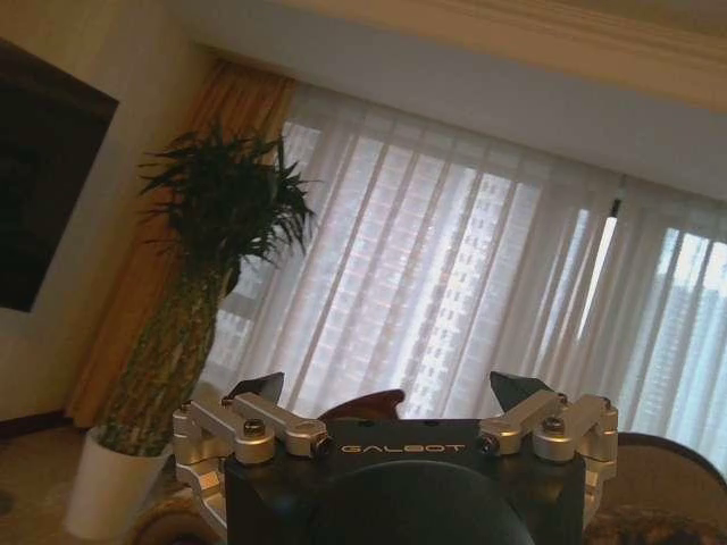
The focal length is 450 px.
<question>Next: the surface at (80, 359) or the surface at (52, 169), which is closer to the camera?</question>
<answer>surface at (52, 169)</answer>
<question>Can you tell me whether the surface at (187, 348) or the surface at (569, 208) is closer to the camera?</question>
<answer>surface at (187, 348)</answer>
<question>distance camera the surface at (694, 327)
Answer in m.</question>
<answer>2.36</answer>
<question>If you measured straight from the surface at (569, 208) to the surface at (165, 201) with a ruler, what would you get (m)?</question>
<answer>2.26</answer>
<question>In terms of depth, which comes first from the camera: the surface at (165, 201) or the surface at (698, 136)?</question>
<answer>surface at (698, 136)</answer>
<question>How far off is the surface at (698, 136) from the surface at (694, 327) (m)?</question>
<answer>1.11</answer>
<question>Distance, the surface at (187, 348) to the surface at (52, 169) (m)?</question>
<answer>0.87</answer>
